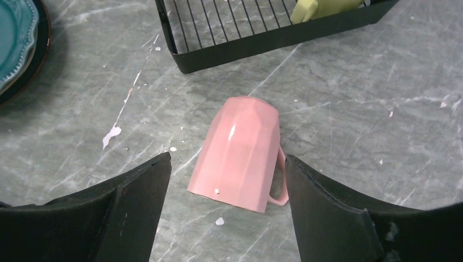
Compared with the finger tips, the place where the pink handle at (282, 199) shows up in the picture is lower.
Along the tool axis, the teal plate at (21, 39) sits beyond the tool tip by 7 inches.
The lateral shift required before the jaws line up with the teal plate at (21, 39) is 10 inches to the left.
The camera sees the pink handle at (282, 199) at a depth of 11 inches.
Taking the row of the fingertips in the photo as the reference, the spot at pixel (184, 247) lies below it.
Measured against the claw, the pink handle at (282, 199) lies right.
